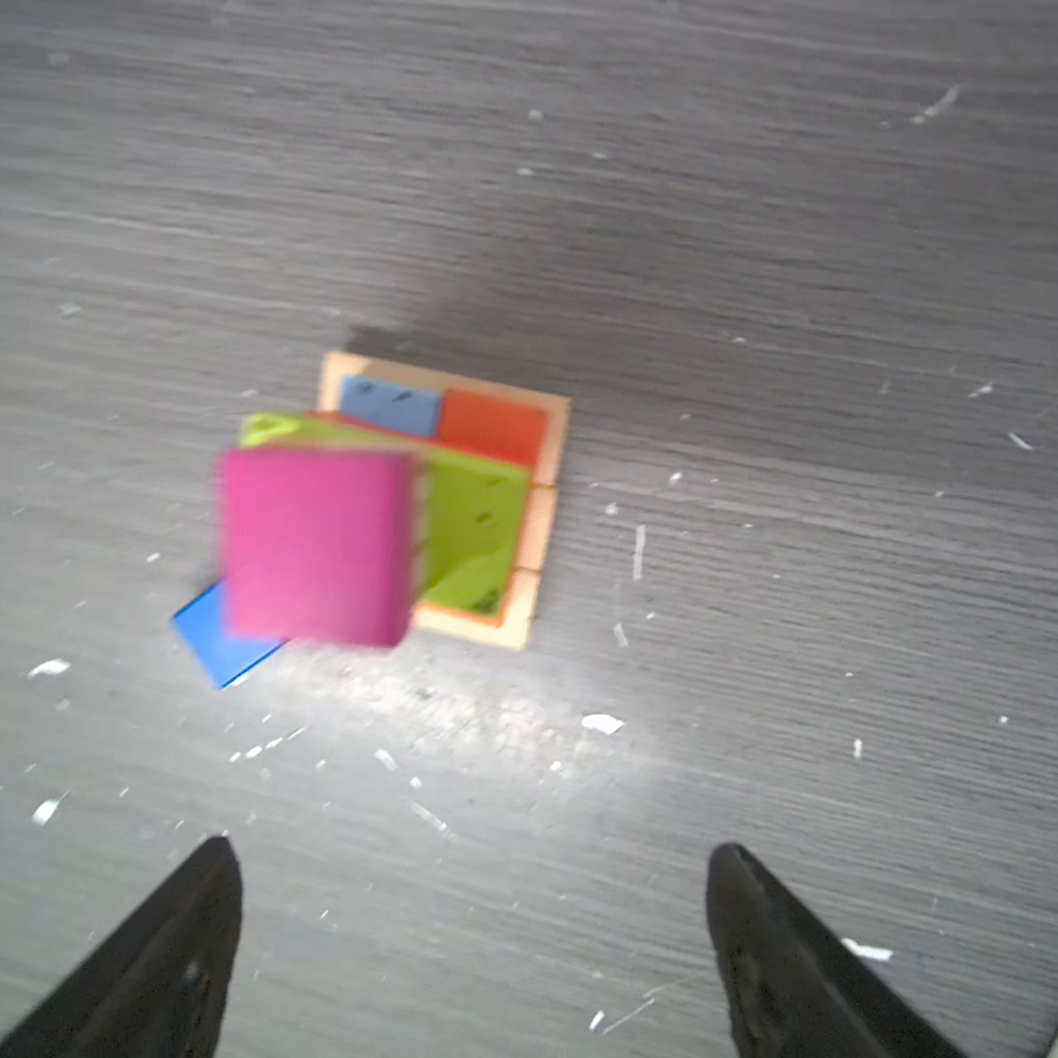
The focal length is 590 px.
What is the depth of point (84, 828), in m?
0.244
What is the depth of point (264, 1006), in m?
0.247
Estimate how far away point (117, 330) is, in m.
0.201
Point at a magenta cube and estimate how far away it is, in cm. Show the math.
Position in the image: (318, 512)
Edges: (222, 542), (413, 550)
Span in pixels = sqrt((413 - 222)^2 + (550 - 542)^2) = 191 px
Real span: about 3.1 cm
Depth = focal length * real span / span in pixels = 590 * 3.1 / 191 = 9.6 cm
